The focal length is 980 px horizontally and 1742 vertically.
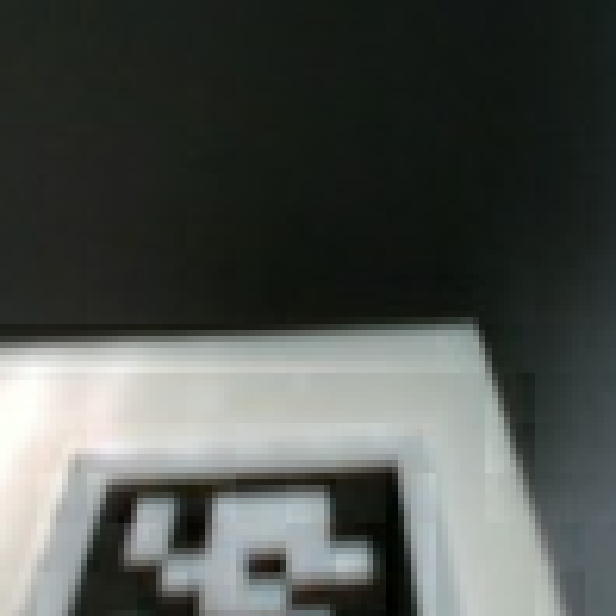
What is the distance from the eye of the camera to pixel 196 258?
3.59 inches

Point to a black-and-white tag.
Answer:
(245, 612)

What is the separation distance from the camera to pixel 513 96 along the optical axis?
0.089 meters

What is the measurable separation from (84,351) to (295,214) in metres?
0.020

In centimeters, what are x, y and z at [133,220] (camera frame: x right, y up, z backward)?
(-1.6, 0.4, -9.0)

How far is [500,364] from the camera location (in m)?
0.093

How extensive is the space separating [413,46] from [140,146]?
0.025m

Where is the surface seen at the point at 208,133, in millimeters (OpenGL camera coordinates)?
(-9, 9, -89)

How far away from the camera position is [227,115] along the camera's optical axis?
0.292 ft

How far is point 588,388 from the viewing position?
9.3 centimetres

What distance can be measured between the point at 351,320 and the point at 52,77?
0.097ft

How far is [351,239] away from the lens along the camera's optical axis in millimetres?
91

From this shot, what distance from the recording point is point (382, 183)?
90mm

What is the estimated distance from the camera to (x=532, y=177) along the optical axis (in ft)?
0.295
